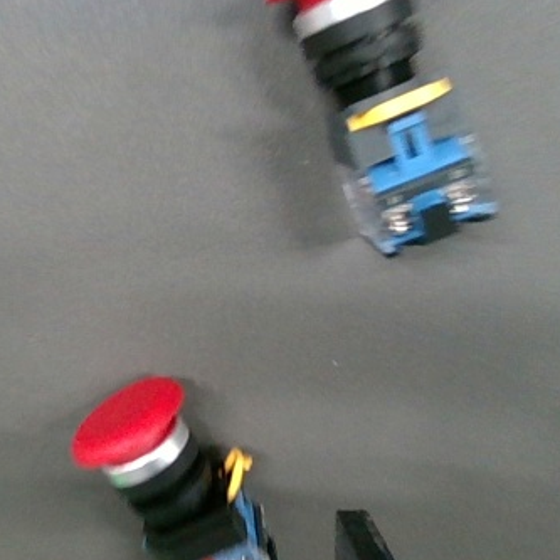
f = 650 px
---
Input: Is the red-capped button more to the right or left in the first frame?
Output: Left
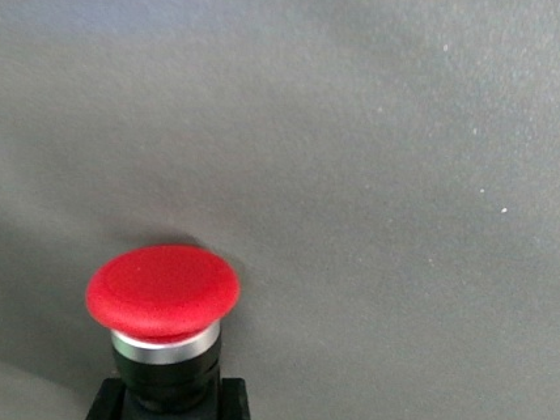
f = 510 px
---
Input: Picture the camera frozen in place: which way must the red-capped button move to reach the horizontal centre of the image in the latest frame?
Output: Right
